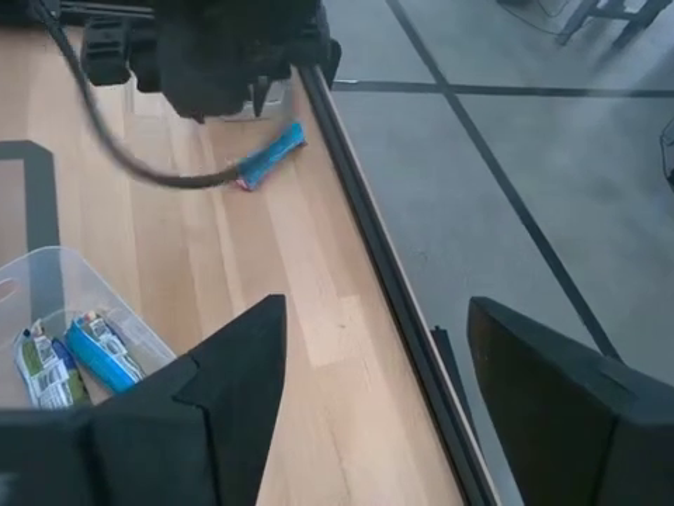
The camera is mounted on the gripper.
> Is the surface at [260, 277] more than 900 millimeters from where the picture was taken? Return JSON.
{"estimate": false}
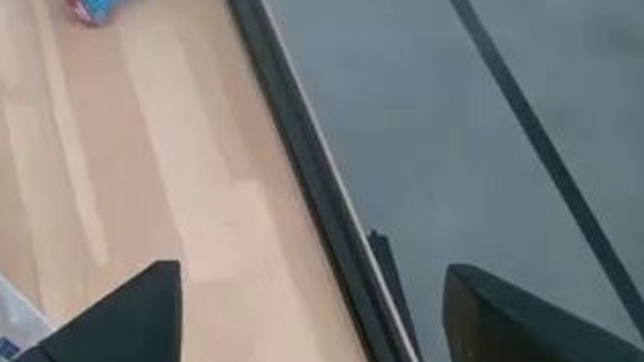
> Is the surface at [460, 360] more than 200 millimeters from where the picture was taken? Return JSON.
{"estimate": false}
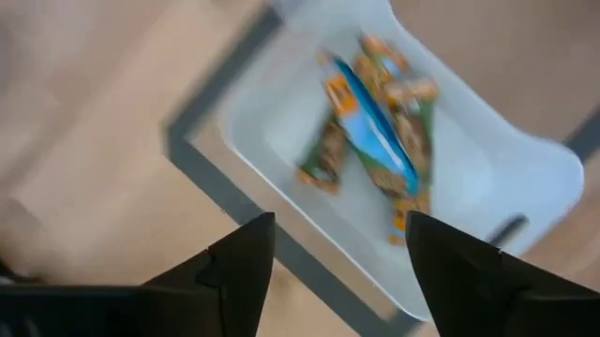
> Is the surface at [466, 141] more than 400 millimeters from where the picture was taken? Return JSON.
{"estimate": false}
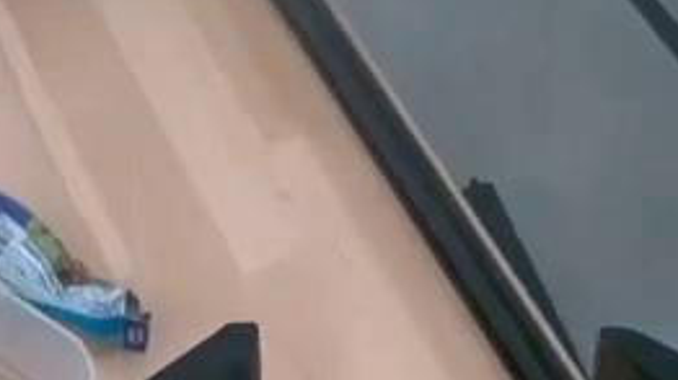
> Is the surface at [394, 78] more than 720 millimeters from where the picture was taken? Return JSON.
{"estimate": true}
